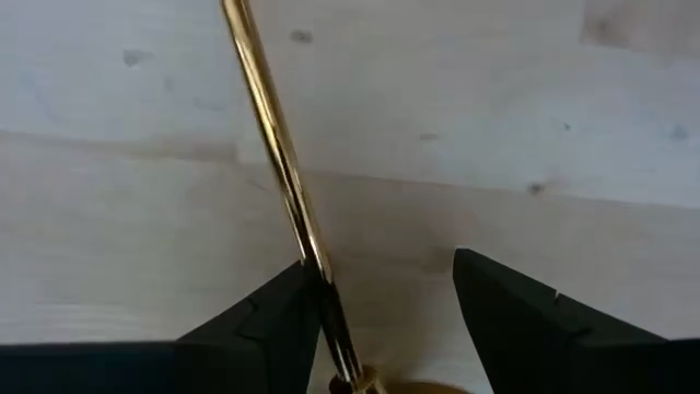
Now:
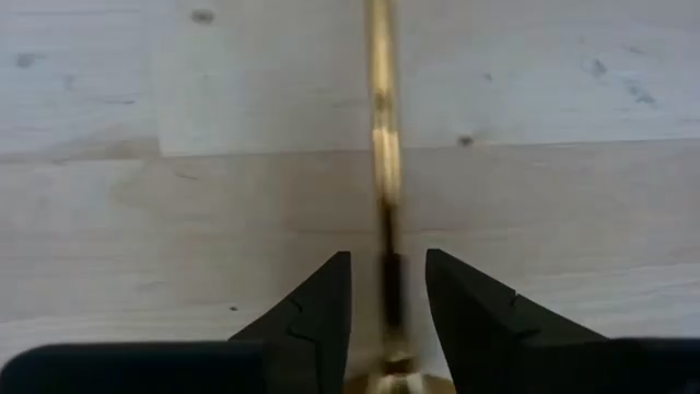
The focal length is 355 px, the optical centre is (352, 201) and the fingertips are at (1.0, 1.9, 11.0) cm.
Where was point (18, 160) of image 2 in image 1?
[105, 149]
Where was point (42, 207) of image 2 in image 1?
[116, 196]
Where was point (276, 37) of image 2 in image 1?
[366, 65]
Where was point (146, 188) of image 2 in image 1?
[215, 192]
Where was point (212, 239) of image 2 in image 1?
[267, 250]
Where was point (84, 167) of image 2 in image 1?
[163, 164]
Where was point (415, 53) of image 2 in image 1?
[497, 96]
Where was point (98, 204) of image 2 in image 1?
[168, 200]
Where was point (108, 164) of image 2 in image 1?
[186, 164]
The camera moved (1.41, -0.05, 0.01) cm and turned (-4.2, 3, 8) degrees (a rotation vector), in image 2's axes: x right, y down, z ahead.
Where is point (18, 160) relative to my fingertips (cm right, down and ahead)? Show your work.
Same point in image 1: (105, 149)
Lens distortion: small
With the camera's turn undone = (105, 149) rotated by (4.2, -3, -8) degrees = (67, 158)
Parallax in x = 67 - 18 = 49 px
Pixels from centre = 67 - 352 = -285 px
Depth = (focal length * move right - pixels from centre * move ahead) / parallax = (355 * 1.41 - (-285) * 0.01) / 49 = (500.55 - (-2.85)) / 49 = 503.4 / 49 = 10.3 cm
Right of the camera = (x - centre x) * depth / focal length = (18 - 352) * 10.3 / 355 = -9.7 cm
Down from the camera = (y - centre y) * depth / focal length = (160 - 201) * 10.3 / 355 = -1.2 cm
From the fingertips = (right, down, depth) - fingertips = (-9.7, -1.2, 10.3) - (1.0, 1.9, 11.0) = (-10.7, -3.1, -0.7) cm
If I closed now, would that point be between the fingertips? no
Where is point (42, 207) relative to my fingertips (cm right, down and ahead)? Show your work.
Same point in image 1: (116, 196)
Lens distortion: small
With the camera's turn undone = (116, 196) rotated by (4.2, -3, -8) degrees = (88, 205)
Parallax in x = 88 - 42 = 46 px
Pixels from centre = 88 - 352 = -264 px
Depth = (focal length * move right - pixels from centre * move ahead) / parallax = (355 * 1.41 - (-264) * 0.01) / 46 = (500.55 - (-2.64)) / 46 = 503.19 / 46 = 10.9 cm
Right of the camera ≈ -9.7 cm
Down from the camera ≈ 0.2 cm
From the fingertips = (right, down, depth) - fingertips = (-9.7, 0.2, 10.9) - (1.0, 1.9, 11.0) = (-10.7, -1.7, -0.1) cm
If I closed now, would that point be between the fingertips? no
